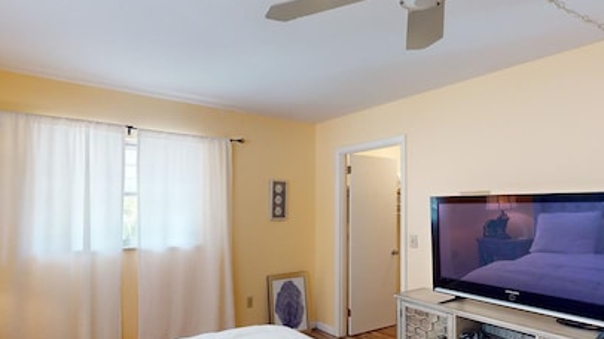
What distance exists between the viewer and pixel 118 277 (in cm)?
275

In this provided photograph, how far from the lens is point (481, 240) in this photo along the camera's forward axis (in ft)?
8.47

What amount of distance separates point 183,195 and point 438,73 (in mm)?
2261

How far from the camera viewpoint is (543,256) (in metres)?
2.30

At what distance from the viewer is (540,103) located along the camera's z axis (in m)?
2.67

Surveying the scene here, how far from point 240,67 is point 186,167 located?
3.66 feet

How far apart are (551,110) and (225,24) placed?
2123 mm

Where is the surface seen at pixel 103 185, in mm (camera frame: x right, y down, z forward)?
(-1601, 126, 2770)

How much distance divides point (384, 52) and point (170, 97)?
5.99 feet

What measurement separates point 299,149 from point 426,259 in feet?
5.85

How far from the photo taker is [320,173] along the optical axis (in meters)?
4.28

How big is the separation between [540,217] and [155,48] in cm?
253

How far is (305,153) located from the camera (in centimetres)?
425

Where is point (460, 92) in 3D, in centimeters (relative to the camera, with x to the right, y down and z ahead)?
(119, -57, 309)

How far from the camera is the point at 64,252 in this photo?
254 cm

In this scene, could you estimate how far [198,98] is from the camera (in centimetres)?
328

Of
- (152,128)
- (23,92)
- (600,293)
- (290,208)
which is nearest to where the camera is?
(600,293)

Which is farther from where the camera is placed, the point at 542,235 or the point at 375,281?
the point at 375,281

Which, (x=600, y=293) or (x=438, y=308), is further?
(x=438, y=308)

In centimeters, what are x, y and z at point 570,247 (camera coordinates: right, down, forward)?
(147, 45, 220)

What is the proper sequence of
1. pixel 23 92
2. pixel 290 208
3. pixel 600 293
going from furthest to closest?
pixel 290 208
pixel 23 92
pixel 600 293

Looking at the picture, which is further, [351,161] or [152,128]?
[351,161]

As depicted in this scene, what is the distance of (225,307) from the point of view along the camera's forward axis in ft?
10.8
